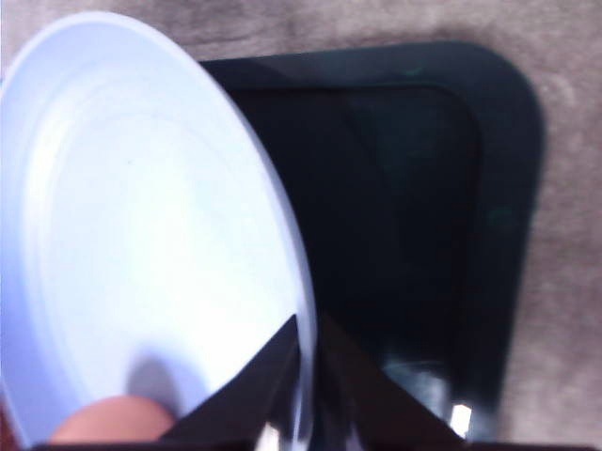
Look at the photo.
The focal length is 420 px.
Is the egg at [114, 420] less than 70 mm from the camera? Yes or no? no
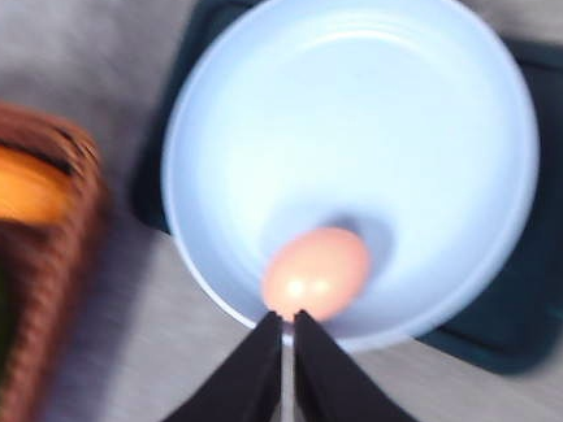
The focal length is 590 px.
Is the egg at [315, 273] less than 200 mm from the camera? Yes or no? no
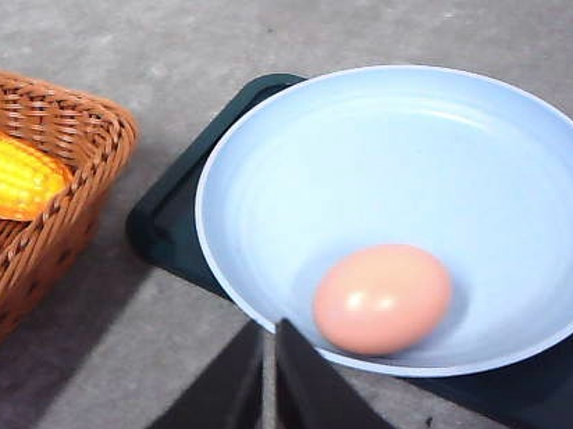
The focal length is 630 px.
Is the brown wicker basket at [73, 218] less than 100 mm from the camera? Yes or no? no
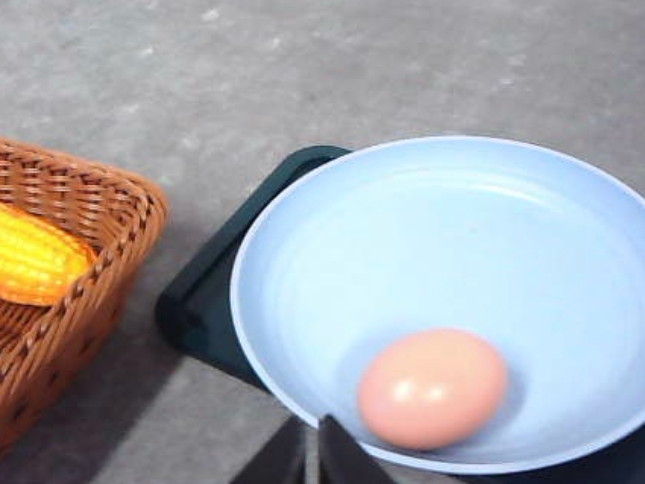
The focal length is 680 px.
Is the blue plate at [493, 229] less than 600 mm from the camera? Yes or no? yes
